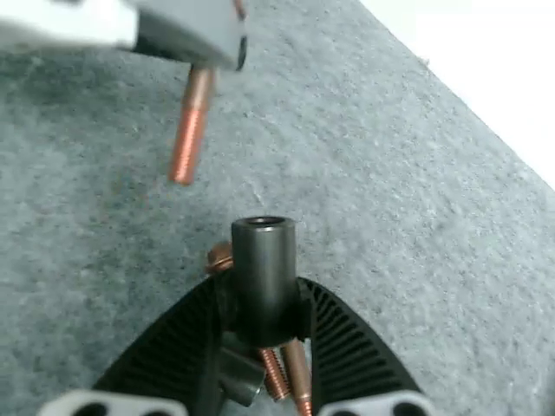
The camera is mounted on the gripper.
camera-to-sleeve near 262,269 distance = 11.2 cm
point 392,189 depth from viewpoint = 28.3 cm
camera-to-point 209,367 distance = 8.8 cm
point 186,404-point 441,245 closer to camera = Point 186,404
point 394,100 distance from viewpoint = 35.9 cm
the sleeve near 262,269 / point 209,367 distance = 3.1 cm
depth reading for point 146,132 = 22.1 cm
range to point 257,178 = 23.4 cm
